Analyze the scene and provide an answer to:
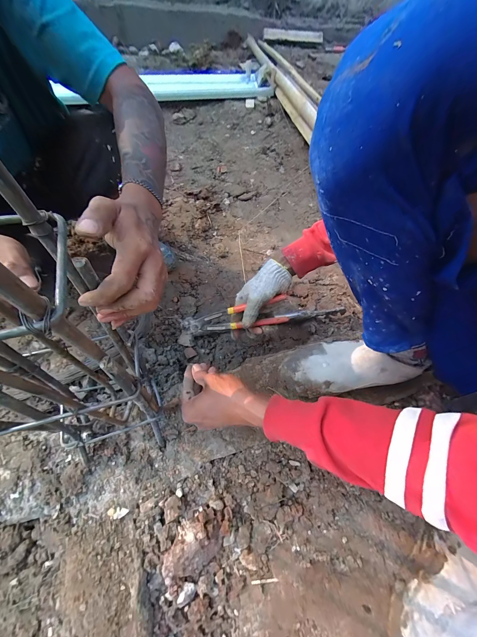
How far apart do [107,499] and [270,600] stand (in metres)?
0.284

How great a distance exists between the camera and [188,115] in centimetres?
117.7

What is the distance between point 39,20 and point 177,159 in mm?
861

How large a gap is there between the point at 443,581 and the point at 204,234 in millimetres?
916

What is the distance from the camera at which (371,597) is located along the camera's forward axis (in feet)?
1.235

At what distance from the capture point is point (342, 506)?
428 mm

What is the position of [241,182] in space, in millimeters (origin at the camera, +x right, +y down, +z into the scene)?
(12, -540, 1003)

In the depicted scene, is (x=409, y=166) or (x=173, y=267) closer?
(x=409, y=166)

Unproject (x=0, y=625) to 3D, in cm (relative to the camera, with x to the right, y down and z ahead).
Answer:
(-31.8, 40.9, 33.5)

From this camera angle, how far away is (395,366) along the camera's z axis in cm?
41.6

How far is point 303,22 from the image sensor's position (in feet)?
5.138

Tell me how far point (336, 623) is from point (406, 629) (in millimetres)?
90

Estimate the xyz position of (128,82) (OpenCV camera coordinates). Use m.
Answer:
(-0.142, -0.302, 0.322)

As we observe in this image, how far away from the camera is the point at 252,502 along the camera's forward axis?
41.9cm

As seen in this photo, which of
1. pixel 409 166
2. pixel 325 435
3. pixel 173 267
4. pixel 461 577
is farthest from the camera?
pixel 173 267

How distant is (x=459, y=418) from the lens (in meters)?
0.247

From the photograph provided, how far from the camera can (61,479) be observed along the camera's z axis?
1.275 feet

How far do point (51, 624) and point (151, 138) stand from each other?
640 millimetres

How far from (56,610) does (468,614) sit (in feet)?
1.750

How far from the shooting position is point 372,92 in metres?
0.137

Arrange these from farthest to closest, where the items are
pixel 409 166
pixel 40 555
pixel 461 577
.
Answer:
pixel 40 555
pixel 461 577
pixel 409 166

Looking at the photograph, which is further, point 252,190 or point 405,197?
point 252,190

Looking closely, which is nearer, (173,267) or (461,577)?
(461,577)
